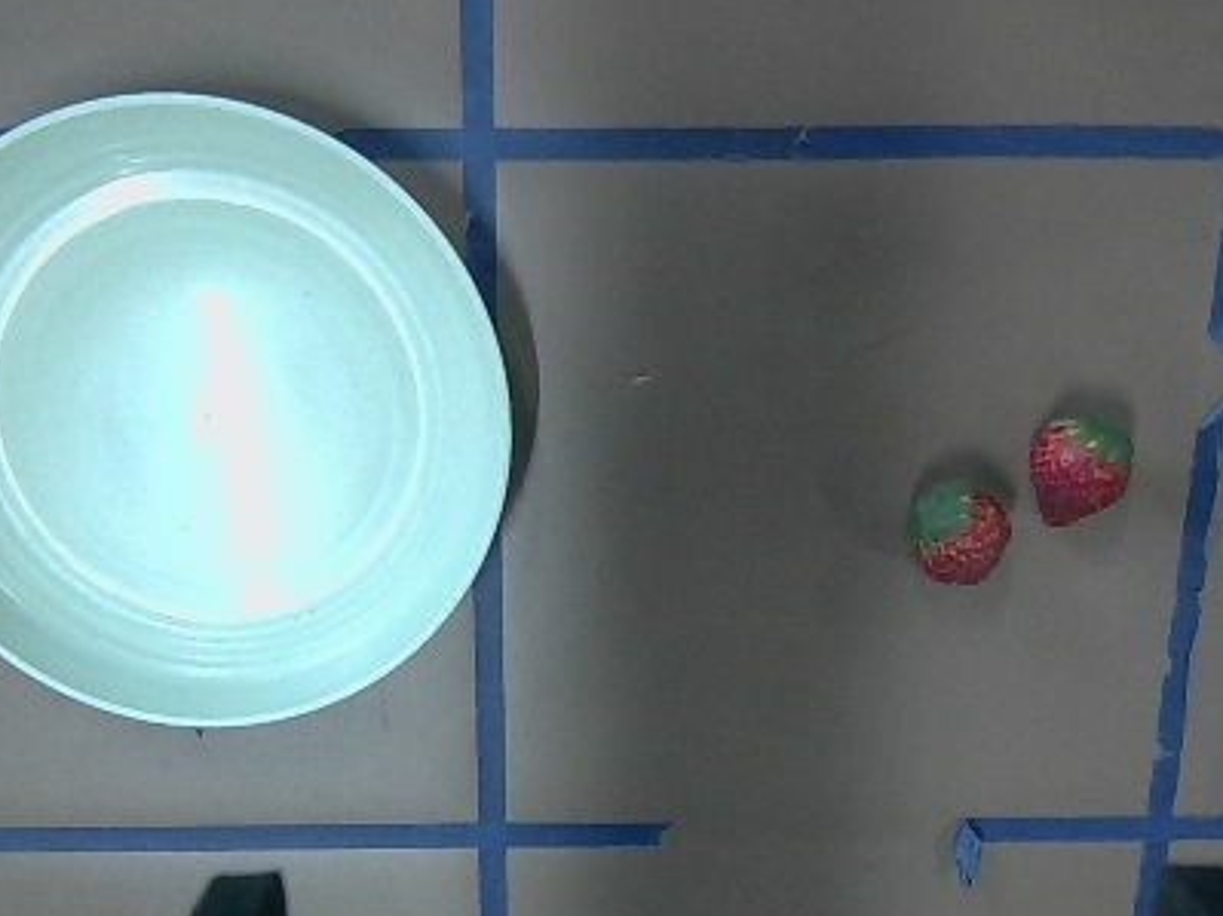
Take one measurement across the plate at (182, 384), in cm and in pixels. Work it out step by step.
Actual span ~ 19.6 cm
Edges: (186, 96), (186, 724)
Apparent span = 724 - 96 = 628 px
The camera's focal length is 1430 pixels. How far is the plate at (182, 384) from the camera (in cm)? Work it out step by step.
Distance = focal length * actual span / apparent span = 1430 * 19.6 / 628 = 44.6 cm
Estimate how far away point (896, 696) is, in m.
0.497
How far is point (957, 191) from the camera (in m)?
0.448
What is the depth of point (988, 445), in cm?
47.2
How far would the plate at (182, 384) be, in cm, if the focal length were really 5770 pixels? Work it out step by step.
Distance = focal length * actual span / apparent span = 5770 * 19.6 / 628 = 180.1 cm
